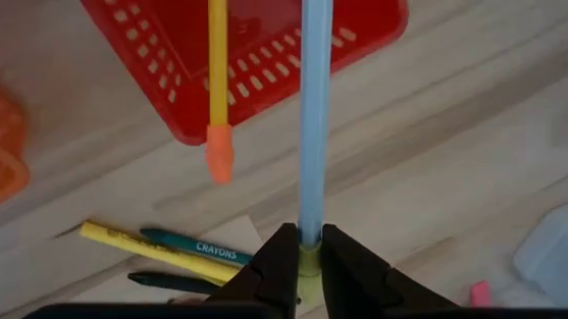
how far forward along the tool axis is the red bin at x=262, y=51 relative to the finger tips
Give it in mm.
87 mm.

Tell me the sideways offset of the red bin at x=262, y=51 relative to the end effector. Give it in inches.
Left by 0.8 in.

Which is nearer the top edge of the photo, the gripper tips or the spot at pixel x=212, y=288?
The gripper tips.

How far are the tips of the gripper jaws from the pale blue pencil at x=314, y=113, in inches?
1.7 in.

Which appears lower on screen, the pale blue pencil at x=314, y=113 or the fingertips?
The fingertips.

